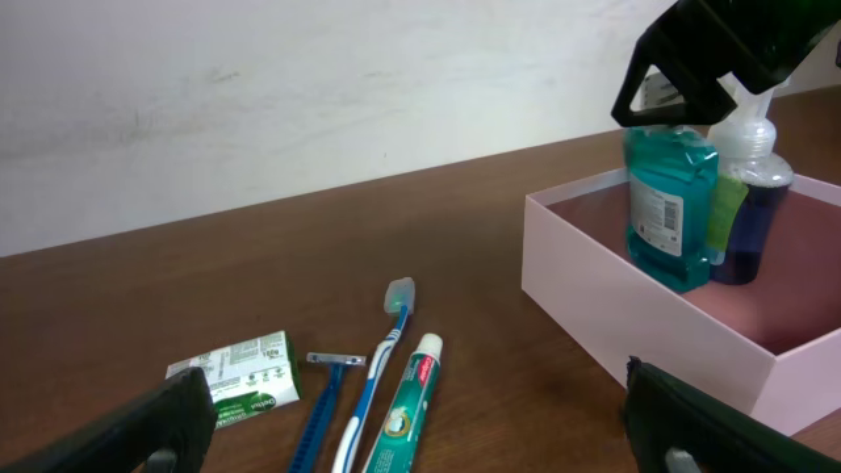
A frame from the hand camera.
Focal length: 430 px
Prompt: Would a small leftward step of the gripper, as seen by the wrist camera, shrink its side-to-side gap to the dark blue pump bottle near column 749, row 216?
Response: no

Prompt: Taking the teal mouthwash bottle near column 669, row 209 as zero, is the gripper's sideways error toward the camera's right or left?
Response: left

